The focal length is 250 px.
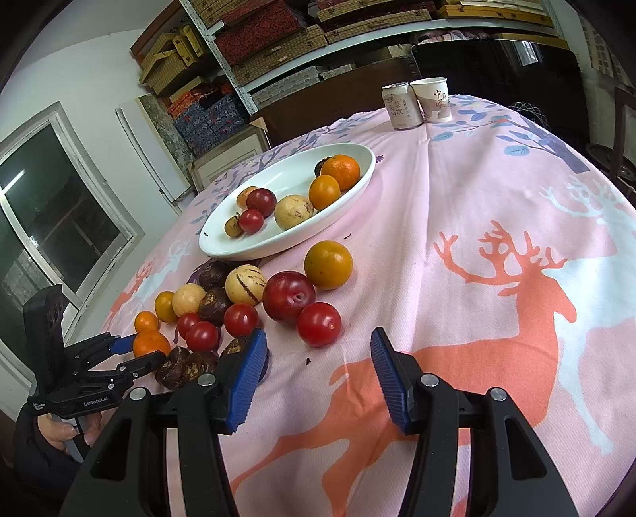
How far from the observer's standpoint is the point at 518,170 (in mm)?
177

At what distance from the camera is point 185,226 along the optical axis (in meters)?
0.53

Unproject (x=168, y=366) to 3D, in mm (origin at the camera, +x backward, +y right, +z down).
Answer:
(-163, -125, 79)

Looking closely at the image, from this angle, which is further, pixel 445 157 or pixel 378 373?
pixel 445 157

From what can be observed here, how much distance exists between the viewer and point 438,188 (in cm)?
22.0

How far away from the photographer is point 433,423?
0.05 metres

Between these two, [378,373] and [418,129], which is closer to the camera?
[378,373]

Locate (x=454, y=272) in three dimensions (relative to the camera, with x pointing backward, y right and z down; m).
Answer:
(-0.153, 0.094, 0.001)

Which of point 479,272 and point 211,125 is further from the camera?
point 211,125

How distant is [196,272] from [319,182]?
21.8 centimetres

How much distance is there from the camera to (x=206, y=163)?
4.455 feet

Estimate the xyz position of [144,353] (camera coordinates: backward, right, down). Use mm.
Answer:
(-190, -177, 83)

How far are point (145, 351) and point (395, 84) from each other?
56.5 cm

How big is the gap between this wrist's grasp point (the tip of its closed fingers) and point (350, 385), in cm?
3.4

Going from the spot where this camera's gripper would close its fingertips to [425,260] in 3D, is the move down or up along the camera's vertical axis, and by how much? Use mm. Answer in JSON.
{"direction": "up", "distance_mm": 44}

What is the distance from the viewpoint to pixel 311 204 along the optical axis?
0.25 meters

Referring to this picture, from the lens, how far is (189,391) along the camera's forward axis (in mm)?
67

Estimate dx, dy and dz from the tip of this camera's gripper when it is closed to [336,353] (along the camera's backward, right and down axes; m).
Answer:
(-0.019, 0.009, 0.016)

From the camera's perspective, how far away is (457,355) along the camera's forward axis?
0.358ft

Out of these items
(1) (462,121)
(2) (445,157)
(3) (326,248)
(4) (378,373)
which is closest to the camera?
(4) (378,373)

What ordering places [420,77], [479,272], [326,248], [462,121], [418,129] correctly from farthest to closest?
[420,77] → [418,129] → [462,121] → [326,248] → [479,272]

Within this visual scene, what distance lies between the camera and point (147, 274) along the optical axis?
0.43m

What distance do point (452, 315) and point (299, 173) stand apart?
0.34 meters

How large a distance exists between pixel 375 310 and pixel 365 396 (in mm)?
58

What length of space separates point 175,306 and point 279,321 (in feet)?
0.45

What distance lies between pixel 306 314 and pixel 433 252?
103mm

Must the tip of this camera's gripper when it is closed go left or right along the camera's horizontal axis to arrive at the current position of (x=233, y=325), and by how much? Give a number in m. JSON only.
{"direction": "left", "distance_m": 0.070}
